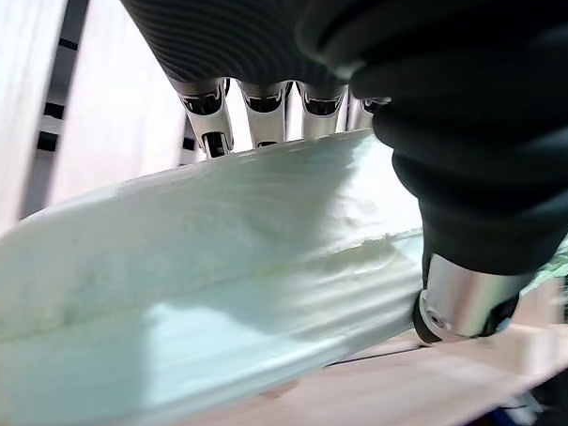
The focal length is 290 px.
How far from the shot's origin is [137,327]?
0.09m

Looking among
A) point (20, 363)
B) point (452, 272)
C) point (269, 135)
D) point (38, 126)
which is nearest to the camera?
point (452, 272)

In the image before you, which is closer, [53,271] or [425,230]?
[425,230]

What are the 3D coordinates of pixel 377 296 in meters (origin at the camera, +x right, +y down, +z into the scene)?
(0.034, 0.030, 0.103)

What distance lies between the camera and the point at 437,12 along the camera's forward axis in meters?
0.04

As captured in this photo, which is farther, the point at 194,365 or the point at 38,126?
the point at 38,126

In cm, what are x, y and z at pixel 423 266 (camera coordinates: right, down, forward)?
(3.8, 1.5, 7.8)

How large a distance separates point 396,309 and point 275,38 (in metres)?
0.09

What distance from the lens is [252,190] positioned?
11.9cm

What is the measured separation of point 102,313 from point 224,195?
5.6 cm

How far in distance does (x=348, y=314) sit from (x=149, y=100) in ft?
0.60

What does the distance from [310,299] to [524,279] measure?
6.2 cm

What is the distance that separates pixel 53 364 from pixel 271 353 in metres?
0.07

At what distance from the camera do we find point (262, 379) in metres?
0.10

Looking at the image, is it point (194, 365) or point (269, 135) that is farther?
point (269, 135)

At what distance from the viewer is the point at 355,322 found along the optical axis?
0.10m

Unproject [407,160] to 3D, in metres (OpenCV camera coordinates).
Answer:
(0.025, -0.011, 0.060)

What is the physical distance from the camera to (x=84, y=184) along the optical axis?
7.11 inches

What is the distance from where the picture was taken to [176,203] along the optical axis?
118mm

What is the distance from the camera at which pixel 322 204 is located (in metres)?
0.12

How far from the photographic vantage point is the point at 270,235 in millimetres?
112

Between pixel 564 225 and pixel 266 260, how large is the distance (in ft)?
0.27

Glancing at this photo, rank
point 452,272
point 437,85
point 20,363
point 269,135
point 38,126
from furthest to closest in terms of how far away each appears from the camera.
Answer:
1. point 38,126
2. point 269,135
3. point 20,363
4. point 452,272
5. point 437,85
